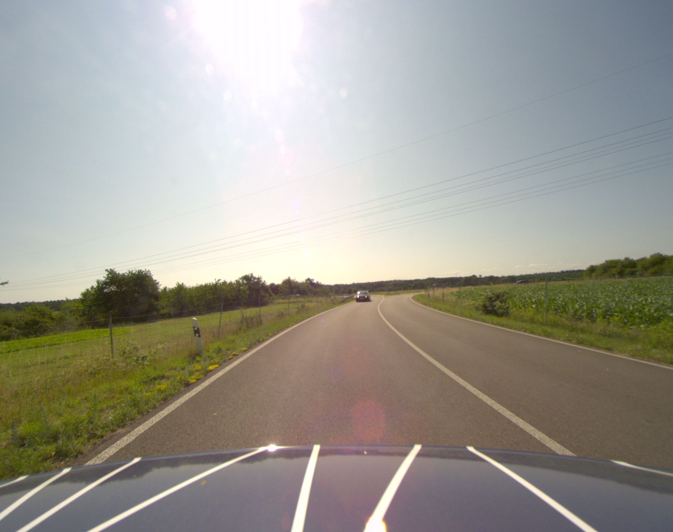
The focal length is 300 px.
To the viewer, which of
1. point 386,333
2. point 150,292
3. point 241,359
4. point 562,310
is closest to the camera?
point 241,359

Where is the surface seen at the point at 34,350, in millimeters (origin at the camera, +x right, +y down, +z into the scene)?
(-18726, 5172, 16822)

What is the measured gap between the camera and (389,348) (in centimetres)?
845

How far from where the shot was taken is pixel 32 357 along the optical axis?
1488cm

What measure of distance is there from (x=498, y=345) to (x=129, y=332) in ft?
93.0

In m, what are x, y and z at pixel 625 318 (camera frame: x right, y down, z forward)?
(10.97, 2.03, 12.05)

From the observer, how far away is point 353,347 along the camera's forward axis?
8761mm

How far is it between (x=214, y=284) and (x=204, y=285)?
4321 mm

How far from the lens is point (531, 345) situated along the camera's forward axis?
887 cm

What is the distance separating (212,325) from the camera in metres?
28.4

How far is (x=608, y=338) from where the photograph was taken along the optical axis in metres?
9.29

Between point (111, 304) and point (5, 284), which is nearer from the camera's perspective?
point (5, 284)

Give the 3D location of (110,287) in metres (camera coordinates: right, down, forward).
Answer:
(-30.57, 2.87, 38.16)

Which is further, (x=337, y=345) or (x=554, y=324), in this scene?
(x=554, y=324)

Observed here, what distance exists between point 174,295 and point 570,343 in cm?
5275

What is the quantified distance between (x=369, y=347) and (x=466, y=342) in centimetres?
312

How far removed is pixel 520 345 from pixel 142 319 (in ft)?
139

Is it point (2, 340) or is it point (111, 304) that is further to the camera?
point (111, 304)

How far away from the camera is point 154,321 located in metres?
37.8

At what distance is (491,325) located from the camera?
43.3ft

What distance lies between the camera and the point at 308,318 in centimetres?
1769

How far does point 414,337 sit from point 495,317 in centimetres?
757

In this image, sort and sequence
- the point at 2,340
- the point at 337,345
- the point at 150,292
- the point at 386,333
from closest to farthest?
the point at 337,345, the point at 386,333, the point at 2,340, the point at 150,292
